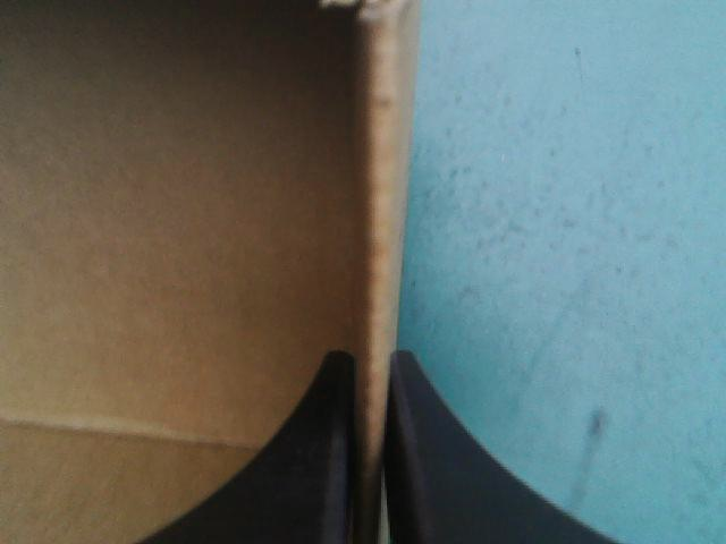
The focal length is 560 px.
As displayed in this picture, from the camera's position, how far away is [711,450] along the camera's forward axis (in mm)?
214

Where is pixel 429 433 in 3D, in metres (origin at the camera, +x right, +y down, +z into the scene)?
(0.010, 0.029, 0.086)

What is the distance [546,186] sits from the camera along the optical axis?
22.9 cm

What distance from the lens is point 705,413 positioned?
0.22 meters

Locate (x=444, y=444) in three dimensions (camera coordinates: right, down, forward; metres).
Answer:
(0.012, 0.029, 0.083)

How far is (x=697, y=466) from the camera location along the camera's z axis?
214mm

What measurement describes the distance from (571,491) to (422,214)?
12.1 cm

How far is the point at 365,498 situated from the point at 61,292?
13.5cm

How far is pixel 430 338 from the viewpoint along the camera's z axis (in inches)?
8.91

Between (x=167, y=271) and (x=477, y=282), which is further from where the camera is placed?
(x=477, y=282)

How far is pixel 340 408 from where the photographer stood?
0.09 m

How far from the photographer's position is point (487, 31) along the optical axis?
0.24 metres

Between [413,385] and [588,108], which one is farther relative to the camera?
[588,108]

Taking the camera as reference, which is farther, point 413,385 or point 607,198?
point 607,198

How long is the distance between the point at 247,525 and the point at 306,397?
0.117 ft

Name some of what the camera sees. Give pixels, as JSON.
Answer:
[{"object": "upright end wall", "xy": [385, 204]}]

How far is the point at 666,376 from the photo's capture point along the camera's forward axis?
218mm

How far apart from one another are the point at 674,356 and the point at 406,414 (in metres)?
0.17
